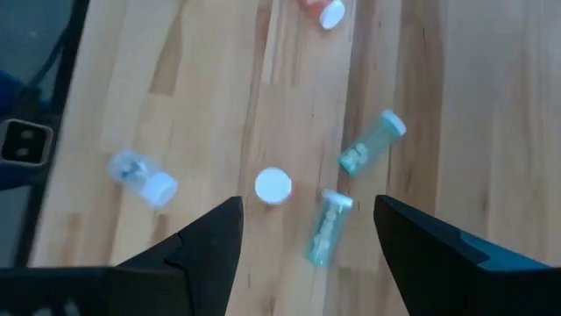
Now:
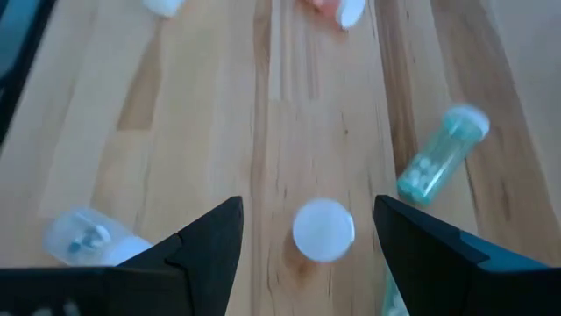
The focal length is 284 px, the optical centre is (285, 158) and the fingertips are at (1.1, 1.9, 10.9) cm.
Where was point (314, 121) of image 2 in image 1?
[291, 104]
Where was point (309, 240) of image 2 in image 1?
[267, 191]
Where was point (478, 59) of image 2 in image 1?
[422, 70]
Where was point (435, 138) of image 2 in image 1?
[371, 130]
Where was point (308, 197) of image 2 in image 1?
[277, 161]
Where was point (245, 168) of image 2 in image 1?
[239, 132]
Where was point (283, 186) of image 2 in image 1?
[263, 151]
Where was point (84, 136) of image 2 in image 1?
[126, 94]
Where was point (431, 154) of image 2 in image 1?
[365, 142]
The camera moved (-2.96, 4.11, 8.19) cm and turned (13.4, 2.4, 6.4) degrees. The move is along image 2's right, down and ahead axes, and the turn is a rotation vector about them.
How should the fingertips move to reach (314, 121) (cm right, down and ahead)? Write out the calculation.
Same point in image 1: (291, 104)
Lens distortion: small
With the camera's turn undone = (291, 104) rotated by (-13.4, -2.4, -6.4) degrees = (277, 171)
Disparity in y = 171 - 121 = 50 px
Pixels from centre = 171 - 158 = 13 px
Depth = (focal length * move down - pixels from centre * move ahead) / disparity = (284 * 4.11 - 13 * 8.19) / 50 = (1167.24 - 106.47) / 50 = 1060.77 / 50 = 21.2 cm
Right of the camera = (x - centre x) * depth / focal length = (314 - 285) * 21.2 / 284 = 2.2 cm
Down from the camera = (y - centre y) * depth / focal length = (121 - 158) * 21.2 / 284 = -2.8 cm
Offset = (right, down, depth) - fingertips = (2.2, -2.8, 21.2) - (1.1, 1.9, 10.9) = (1.1, -4.7, 10.3) cm
Would the fingertips close on that exact spot? no
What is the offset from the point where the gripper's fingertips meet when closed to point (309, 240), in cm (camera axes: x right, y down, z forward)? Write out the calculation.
Same point in image 1: (267, 191)
Lens distortion: small
With the camera's turn undone = (267, 191) rotated by (-13.4, -2.4, -6.4) degrees = (261, 264)
Disparity in x = 261 - 309 = -48 px
Pixels from centre = 261 - 285 = -24 px
Depth = (focal length * move right - pixels from centre * move ahead) / disparity = (284 * (-2.96) - (-24) * 8.19) / (-48) = (-840.64 - (-196.56)) / (-48) = -644.08 / (-48) = 13.4 cm
Right of the camera = (x - centre x) * depth / focal length = (309 - 285) * 13.4 / 284 = 1.1 cm
Down from the camera = (y - centre y) * depth / focal length = (240 - 158) * 13.4 / 284 = 3.9 cm
Offset = (right, down, depth) - fingertips = (1.1, 3.9, 13.4) - (1.1, 1.9, 10.9) = (0.0, 2.0, 2.5) cm
Would the fingertips close on that exact spot? no
